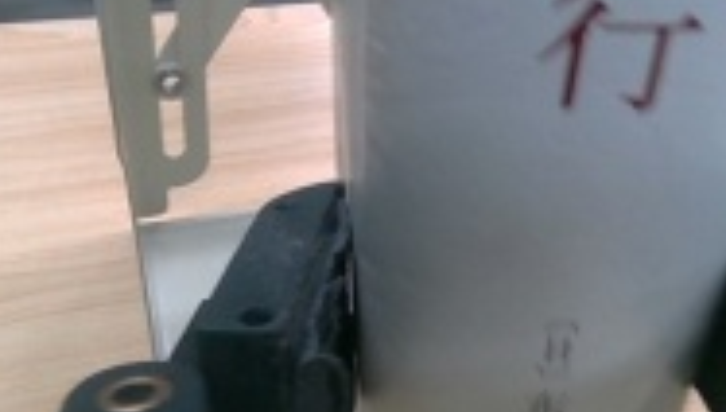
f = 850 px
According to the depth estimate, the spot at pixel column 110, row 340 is 23.4 centimetres from the camera.
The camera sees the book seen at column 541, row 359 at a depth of 7.7 centimetres.
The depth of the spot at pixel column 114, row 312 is 24.2 centimetres.
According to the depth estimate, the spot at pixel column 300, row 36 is 39.8 centimetres from the camera.
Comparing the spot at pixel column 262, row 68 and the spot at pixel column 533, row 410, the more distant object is the spot at pixel column 262, row 68.
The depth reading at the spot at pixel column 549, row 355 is 7.7 centimetres.
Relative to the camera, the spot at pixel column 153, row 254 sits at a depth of 26.2 centimetres.
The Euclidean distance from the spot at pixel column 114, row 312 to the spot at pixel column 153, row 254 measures 2.5 centimetres.
